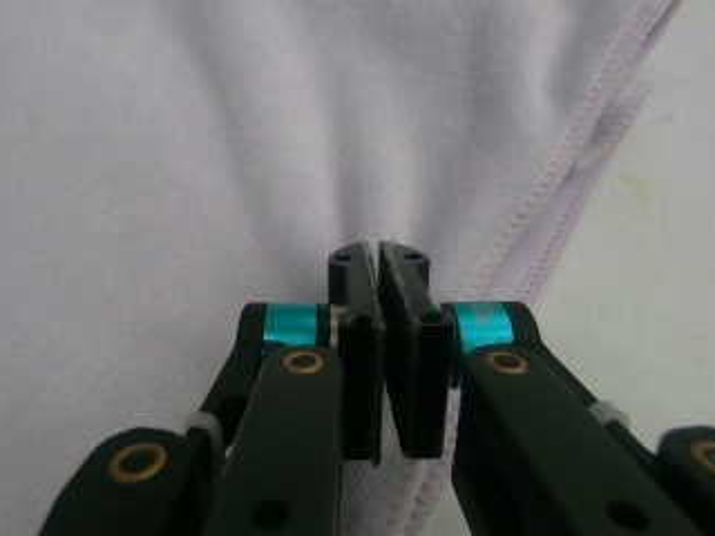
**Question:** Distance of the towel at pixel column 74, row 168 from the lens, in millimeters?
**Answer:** 131 millimeters

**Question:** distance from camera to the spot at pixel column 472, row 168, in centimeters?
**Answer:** 13 centimeters

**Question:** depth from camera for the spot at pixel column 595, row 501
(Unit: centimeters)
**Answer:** 5 centimeters

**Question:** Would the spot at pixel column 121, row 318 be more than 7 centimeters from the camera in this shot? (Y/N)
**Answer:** Y

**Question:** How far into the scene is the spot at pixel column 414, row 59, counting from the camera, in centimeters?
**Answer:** 16 centimeters

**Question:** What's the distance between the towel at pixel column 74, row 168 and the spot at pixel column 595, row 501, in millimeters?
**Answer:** 141 millimeters

